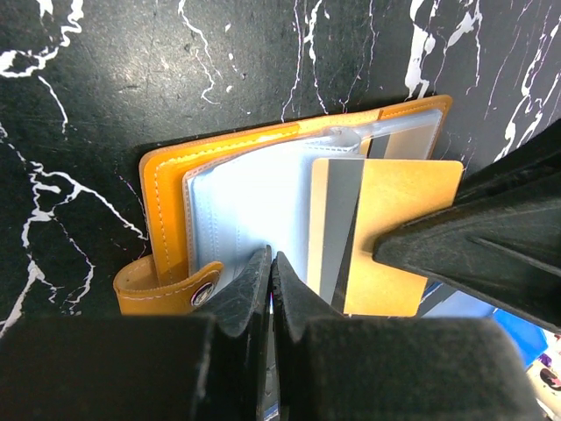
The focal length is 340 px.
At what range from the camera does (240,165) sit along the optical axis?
11.2cm

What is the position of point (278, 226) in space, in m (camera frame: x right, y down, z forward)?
(0.002, 0.005, 0.138)

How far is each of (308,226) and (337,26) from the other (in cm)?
7.7

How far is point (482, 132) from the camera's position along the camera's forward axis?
0.760ft

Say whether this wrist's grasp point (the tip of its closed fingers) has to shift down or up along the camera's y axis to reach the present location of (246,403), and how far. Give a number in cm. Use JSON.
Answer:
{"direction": "down", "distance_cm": 1.8}

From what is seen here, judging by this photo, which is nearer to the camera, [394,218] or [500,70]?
[394,218]

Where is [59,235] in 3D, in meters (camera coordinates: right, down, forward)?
(-0.061, 0.006, 0.096)

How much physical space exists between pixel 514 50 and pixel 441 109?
0.073 m

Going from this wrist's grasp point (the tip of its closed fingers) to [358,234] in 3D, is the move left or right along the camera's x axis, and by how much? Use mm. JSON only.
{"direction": "right", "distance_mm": 37}

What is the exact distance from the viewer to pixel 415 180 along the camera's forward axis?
0.425ft

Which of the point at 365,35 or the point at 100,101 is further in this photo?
the point at 365,35

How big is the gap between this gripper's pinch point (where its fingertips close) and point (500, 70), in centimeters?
17.8

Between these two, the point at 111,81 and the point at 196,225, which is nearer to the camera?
the point at 111,81

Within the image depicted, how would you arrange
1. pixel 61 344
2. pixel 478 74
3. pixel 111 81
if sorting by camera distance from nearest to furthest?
1. pixel 61 344
2. pixel 111 81
3. pixel 478 74

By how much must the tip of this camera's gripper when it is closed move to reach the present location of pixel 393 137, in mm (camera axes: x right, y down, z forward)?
(54, -52, 2)

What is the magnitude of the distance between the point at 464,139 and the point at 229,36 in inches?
7.25

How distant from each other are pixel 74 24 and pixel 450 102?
0.566 ft

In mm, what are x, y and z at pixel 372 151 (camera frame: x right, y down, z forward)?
(42, -26, 147)

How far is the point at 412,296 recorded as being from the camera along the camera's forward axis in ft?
0.517

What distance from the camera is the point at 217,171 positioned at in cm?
10.7

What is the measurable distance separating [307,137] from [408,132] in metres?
0.058

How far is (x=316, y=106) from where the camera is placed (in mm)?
129

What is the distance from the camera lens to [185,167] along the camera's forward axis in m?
0.103

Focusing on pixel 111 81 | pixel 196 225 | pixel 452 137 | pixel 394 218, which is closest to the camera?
pixel 111 81

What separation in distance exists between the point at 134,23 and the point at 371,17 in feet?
0.274

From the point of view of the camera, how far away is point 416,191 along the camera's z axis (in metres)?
0.131

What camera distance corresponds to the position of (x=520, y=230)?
0.123 meters
